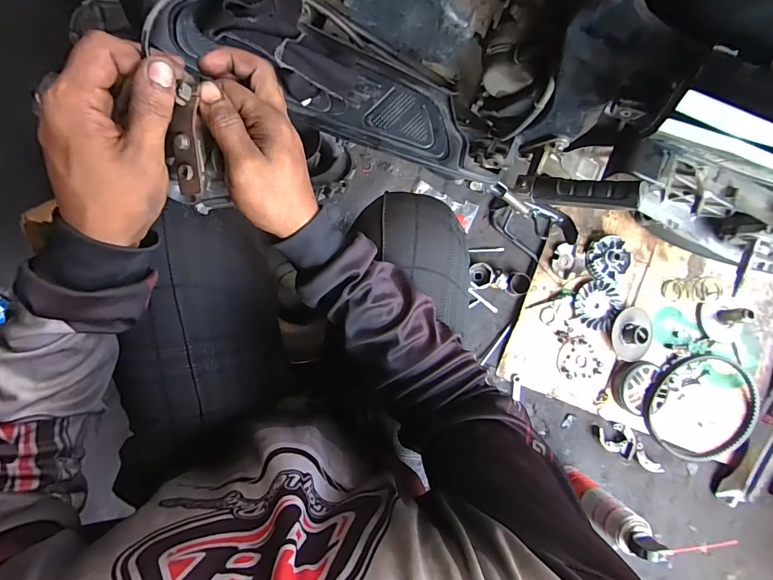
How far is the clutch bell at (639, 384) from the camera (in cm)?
86.9
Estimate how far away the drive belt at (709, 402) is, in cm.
90.2
